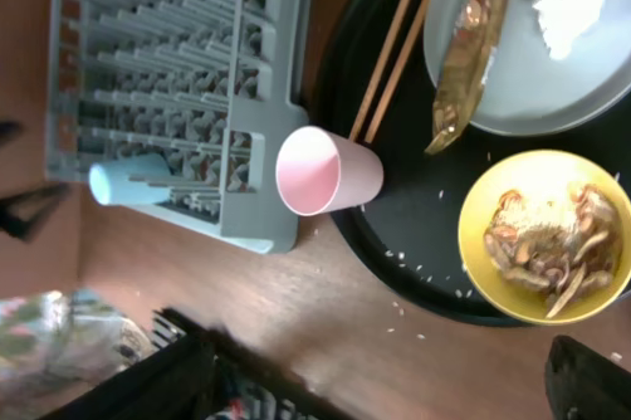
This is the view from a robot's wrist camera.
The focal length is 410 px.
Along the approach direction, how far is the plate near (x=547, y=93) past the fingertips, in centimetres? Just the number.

25.5

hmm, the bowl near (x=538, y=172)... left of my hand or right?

right

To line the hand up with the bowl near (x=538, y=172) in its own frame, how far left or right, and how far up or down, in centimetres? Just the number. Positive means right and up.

(12.1, -3.6)

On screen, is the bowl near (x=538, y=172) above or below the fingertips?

above

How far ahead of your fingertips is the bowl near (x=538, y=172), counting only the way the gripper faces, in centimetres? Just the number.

22.2

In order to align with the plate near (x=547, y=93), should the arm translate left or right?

right

